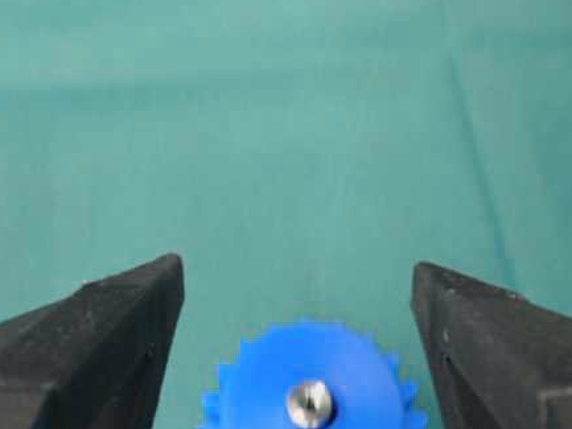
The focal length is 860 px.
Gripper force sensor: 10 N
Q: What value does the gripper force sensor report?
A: 10 N
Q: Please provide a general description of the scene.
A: A blue, round object with a toothed edge and a shiny metal piece at its centre is partly visible at the bottom of the view. Two dark gripper fingers appear on either side of it. The background is a plain green-blue cloth with a few creases.
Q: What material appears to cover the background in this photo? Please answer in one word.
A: Cloth
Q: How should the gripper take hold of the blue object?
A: It should close gently and evenly on opposite sides of the outer edge.
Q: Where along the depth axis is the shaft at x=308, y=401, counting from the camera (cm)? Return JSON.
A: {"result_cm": 22.2}
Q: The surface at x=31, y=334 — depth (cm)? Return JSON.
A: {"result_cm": 11.0}
